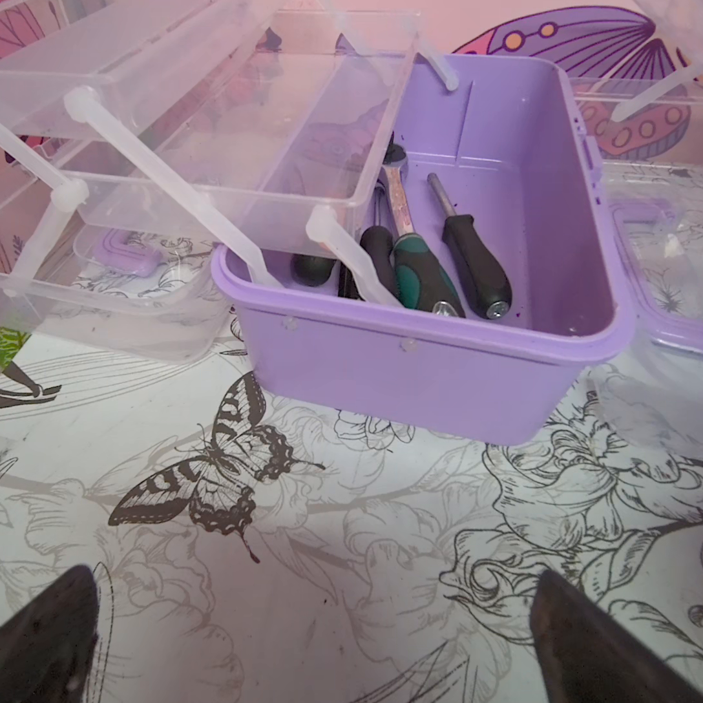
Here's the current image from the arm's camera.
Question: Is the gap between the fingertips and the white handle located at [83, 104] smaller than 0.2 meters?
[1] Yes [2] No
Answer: [1]

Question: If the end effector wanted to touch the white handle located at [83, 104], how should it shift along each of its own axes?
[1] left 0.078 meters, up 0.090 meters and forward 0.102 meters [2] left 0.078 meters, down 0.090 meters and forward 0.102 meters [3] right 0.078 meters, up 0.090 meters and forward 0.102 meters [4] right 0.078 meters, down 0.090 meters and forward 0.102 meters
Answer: [1]

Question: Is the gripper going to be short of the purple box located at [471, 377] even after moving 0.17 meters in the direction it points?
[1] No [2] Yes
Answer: [1]

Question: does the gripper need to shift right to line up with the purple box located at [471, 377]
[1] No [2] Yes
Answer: [2]

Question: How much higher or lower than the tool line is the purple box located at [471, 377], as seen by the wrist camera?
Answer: Up 0.002 meters.

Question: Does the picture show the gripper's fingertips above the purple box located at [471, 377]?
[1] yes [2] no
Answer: [2]

